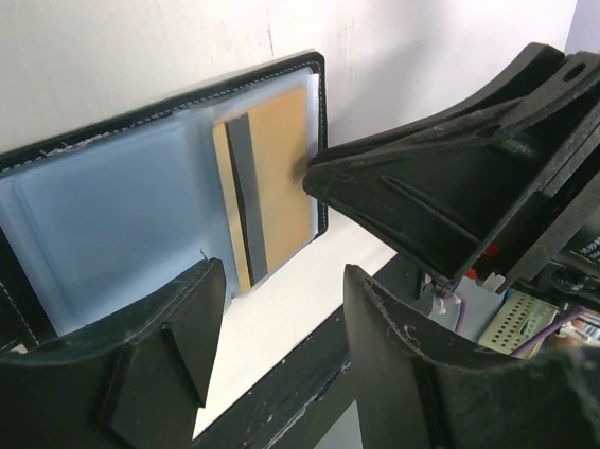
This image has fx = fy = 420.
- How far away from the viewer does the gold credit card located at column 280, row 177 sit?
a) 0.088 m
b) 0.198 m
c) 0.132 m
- b)
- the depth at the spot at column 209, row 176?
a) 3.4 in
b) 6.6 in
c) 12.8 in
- b)
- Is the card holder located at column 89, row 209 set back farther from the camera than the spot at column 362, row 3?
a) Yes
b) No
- b)
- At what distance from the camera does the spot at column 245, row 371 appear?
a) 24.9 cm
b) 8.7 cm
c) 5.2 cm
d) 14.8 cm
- a)
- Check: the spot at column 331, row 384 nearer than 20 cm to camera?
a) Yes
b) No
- b)
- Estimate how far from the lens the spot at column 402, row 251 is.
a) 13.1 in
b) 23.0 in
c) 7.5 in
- c)
